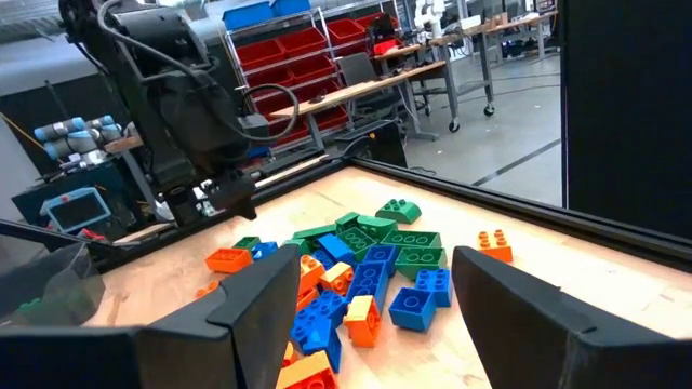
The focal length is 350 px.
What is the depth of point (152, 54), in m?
0.348
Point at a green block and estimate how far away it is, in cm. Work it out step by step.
Location: (402, 211)
Edges: (383, 206), (419, 215)
Size in the image = √((419 - 383)² + (215 - 206)²) = 37 px
Physical size ≈ 5.4 cm
Distance from the camera = focal length · physical size / size in the image = 350 · 5.4 / 37 = 51.1 cm
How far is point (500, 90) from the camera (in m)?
5.024
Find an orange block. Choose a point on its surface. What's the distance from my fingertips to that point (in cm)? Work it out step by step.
Where the fingertips would meet: at (381, 257), depth ≈ 10.9 cm
Orange block: at (493, 246), depth ≈ 36.2 cm
Ahead = object depth - fingertip depth = 36.2 - 10.9 = 25.3 cm
Right of the fingertips ≈ 14.0 cm
Down from the fingertips ≈ 3.2 cm
Straight-line distance = √(ahead² + right² + down²) = √(25.3² + 14.0² + 3.2²) = 29.1 cm
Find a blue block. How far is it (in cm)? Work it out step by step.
Location: (412, 308)
Edges: (391, 304), (433, 313)
Size in the image = √((433 - 391)² + (313 - 304)²) = 43 px
Physical size ≈ 3.8 cm
Distance from the camera = focal length · physical size / size in the image = 350 · 3.8 / 43 = 30.9 cm
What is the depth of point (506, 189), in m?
2.393
